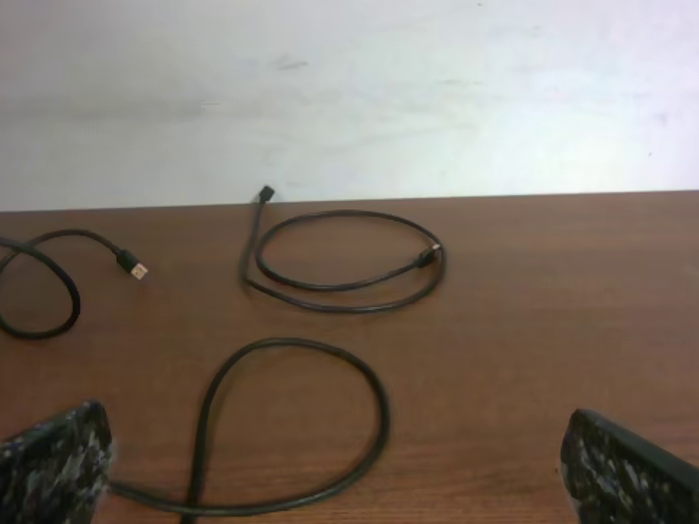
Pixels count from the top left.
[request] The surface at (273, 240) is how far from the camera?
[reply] 53 cm.
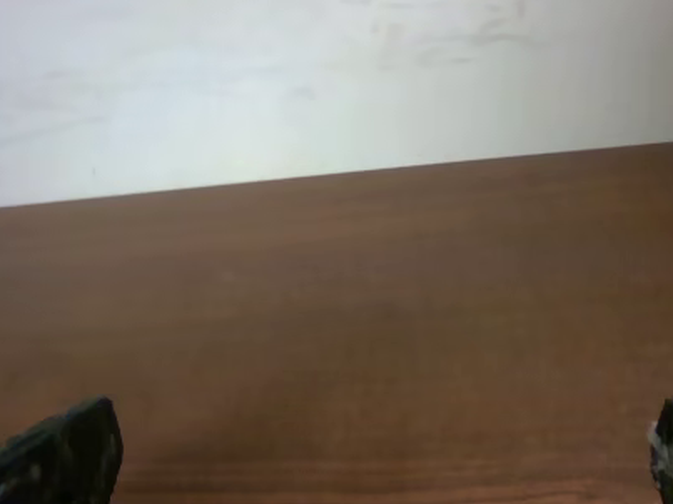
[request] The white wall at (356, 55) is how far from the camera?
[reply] 56 cm.
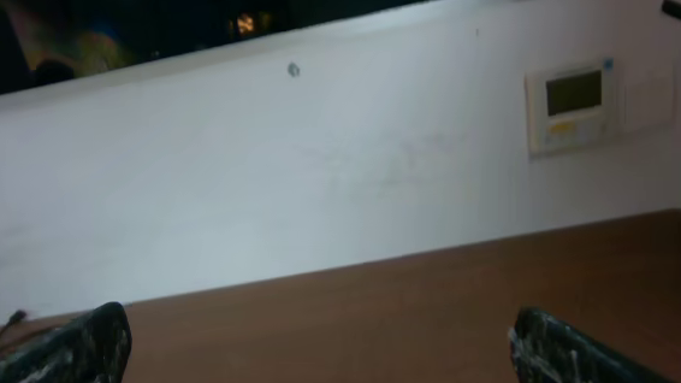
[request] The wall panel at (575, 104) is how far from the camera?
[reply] 61 cm.
